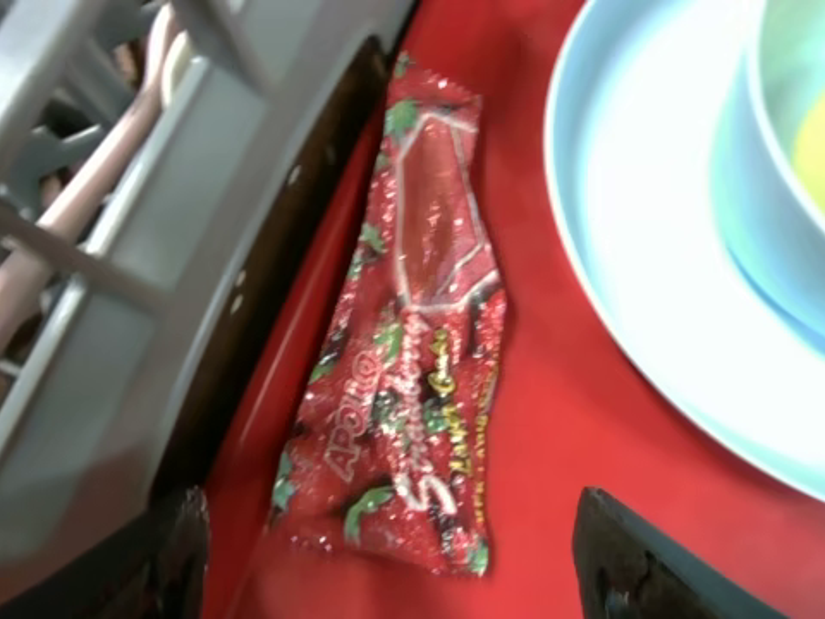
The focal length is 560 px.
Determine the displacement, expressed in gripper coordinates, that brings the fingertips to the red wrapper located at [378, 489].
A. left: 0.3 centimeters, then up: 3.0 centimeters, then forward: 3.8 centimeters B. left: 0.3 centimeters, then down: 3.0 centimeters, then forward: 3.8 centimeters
B.

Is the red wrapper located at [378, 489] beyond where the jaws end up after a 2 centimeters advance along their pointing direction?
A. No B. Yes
B.

